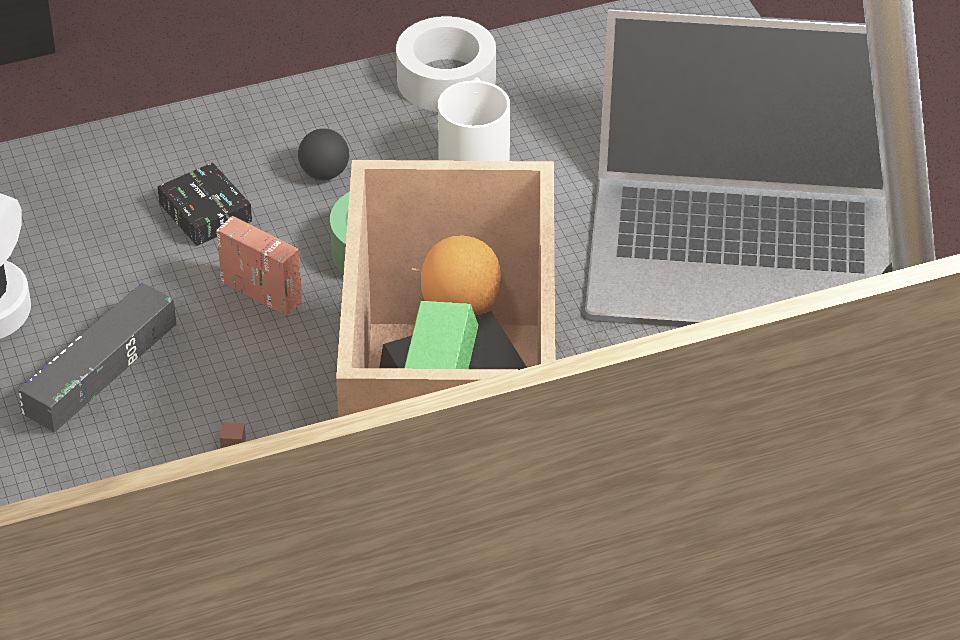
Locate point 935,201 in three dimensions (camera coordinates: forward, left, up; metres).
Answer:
(4.315, -0.732, 0.190)

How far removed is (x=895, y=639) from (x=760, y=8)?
2.232m

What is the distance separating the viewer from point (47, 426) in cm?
270.2

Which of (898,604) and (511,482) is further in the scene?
(898,604)

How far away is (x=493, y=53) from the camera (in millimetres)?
3050

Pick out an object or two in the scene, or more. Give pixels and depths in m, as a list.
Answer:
- box (97,357): 2.724 m
- mug (474,122): 2.981 m

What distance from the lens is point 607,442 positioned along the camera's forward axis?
7.365 feet

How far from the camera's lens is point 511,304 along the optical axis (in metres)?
2.784

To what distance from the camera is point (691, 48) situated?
2879 mm

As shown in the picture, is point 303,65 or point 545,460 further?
point 303,65

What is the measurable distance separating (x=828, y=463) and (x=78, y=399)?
79.1 centimetres

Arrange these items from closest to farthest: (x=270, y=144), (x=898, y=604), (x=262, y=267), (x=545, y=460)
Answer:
1. (x=545, y=460)
2. (x=898, y=604)
3. (x=262, y=267)
4. (x=270, y=144)

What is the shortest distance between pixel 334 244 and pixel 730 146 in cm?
44.6

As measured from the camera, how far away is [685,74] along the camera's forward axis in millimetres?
2893

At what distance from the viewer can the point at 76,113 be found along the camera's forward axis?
14.665 ft

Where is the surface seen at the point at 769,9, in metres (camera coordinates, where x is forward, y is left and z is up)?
(4.664, -0.503, 0.539)

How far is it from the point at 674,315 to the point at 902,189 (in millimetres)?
382

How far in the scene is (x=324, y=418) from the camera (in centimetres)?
271.6
